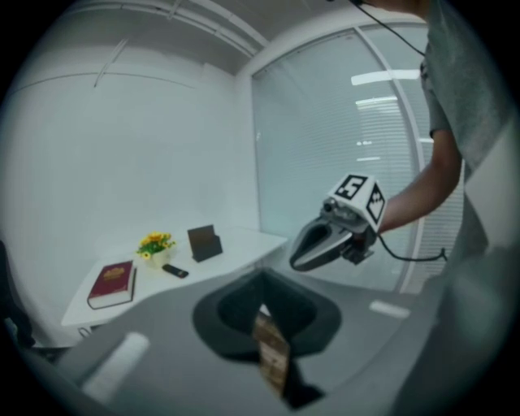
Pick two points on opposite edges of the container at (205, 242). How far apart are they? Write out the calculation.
Actual span ≈ 16.1 cm
Edge pixels: (190, 246), (220, 240)
Span in the image = √((220 − 190)² + (246 − 240)²) = 31 px
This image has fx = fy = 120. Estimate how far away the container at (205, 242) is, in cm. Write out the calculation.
Distance = focal length × actual span ÷ span in the image = 120 × 16.1 ÷ 31 = 62.3 cm
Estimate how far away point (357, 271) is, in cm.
61.0
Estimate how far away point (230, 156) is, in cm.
115.6
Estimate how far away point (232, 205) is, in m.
1.199
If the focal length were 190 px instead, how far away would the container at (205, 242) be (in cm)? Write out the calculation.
Distance = focal length × actual span ÷ span in the image = 190 × 16.1 ÷ 31 = 98.7 cm
